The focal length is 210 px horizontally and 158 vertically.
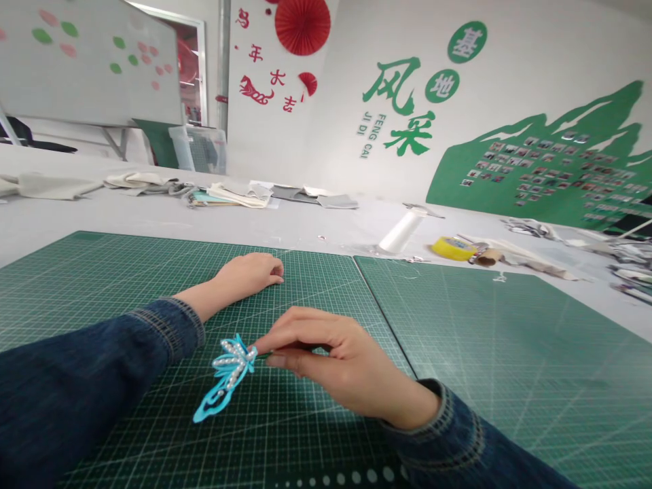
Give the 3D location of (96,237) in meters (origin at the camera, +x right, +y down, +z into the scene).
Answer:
(-0.486, -0.018, 0.392)

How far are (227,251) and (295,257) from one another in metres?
0.15

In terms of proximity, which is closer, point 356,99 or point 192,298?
point 192,298

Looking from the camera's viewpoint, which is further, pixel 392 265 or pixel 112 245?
pixel 392 265

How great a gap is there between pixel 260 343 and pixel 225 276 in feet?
0.50

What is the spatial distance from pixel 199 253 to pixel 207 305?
23.1 centimetres

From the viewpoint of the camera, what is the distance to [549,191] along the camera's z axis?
4646mm

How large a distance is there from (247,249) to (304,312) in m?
0.34

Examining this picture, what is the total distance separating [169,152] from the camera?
1.87 metres

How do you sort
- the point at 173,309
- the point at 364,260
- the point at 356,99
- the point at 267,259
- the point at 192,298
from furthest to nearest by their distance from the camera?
the point at 356,99, the point at 364,260, the point at 267,259, the point at 192,298, the point at 173,309

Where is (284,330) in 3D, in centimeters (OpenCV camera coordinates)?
(-3.4, 9.1, 16.7)

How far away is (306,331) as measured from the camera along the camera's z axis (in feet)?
0.55

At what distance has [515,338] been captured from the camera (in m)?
0.43

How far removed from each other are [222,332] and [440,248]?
0.70 metres

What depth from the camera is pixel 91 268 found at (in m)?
0.32

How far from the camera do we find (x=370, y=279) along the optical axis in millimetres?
485

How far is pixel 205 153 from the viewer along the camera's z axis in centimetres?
209.9

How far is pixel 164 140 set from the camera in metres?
1.75

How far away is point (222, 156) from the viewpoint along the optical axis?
8.198ft

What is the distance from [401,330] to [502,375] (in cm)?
15.0

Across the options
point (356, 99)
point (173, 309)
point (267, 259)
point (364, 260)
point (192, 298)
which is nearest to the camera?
point (173, 309)

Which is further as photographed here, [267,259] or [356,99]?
[356,99]

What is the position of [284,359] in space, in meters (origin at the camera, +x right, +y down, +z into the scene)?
(-0.035, 0.126, 0.171)
